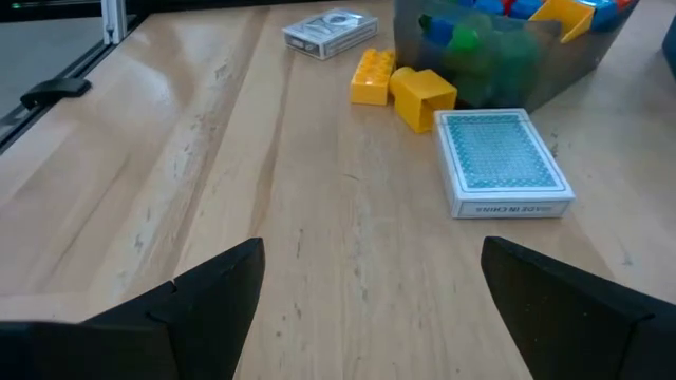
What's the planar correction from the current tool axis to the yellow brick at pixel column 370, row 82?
1.5 cm right and 4.1 cm up.

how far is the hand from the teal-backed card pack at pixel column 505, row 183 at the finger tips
12.8 cm.

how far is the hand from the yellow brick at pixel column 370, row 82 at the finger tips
21.4 cm.

